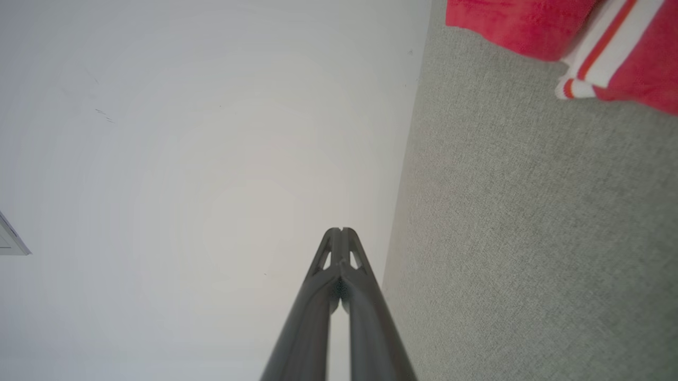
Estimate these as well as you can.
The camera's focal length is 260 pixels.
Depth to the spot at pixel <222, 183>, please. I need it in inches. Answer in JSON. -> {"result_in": 24.9}
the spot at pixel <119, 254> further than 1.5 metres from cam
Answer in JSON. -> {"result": false}
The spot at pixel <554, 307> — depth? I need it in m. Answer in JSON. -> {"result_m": 0.136}
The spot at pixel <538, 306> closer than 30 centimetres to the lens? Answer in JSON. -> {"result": true}
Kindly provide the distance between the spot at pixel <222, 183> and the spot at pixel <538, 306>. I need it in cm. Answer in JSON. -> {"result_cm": 63.0}
